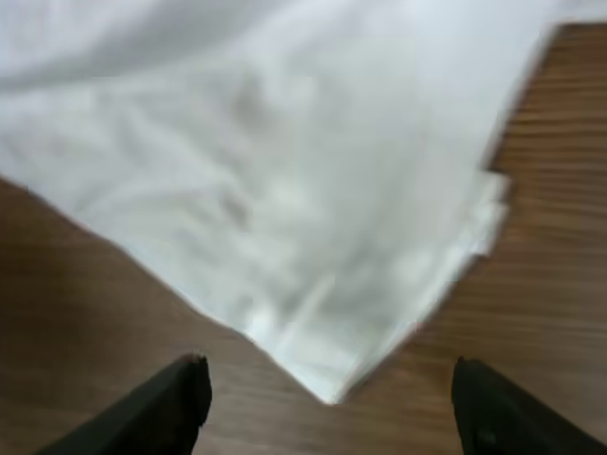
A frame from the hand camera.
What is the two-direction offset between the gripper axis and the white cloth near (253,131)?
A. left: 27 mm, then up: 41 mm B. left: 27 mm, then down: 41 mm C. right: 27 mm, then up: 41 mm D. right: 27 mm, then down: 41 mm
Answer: A
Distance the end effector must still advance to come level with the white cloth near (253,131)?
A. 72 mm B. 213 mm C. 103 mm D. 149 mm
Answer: A
